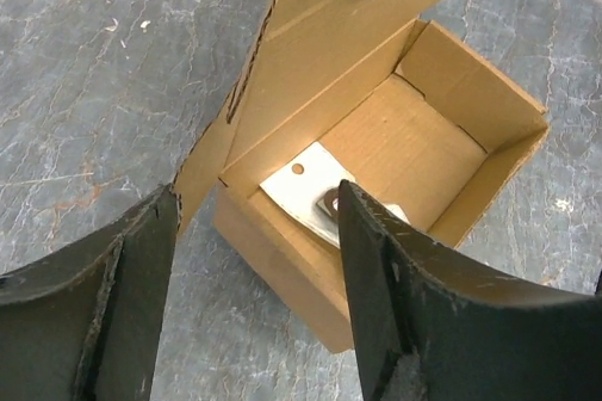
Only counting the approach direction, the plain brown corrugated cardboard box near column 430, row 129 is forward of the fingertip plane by 0.12 m.
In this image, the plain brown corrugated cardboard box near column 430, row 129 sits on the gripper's right.
